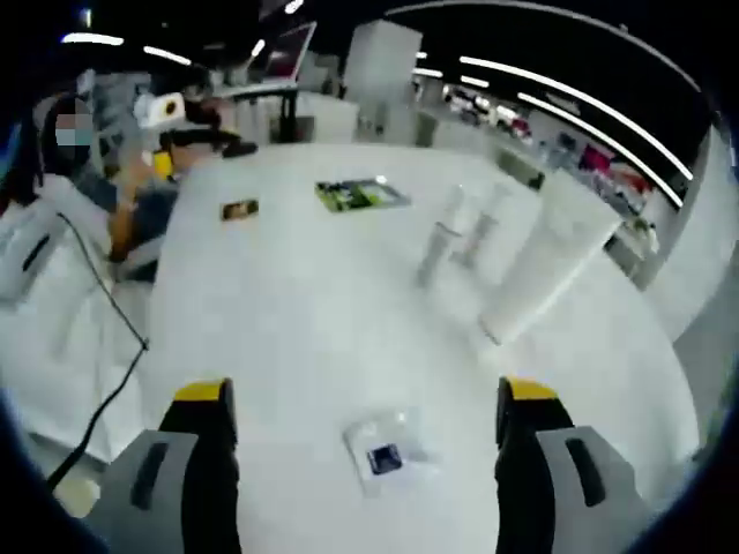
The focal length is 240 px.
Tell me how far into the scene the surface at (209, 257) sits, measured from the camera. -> ~10.1 inches.
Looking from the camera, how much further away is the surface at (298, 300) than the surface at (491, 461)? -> ~3.7 inches.
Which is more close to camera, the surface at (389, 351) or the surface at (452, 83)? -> The surface at (389, 351).
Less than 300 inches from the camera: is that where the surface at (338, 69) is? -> Yes.
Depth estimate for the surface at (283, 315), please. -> ~8.8 inches.
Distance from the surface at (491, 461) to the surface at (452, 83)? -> ~225.5 inches.
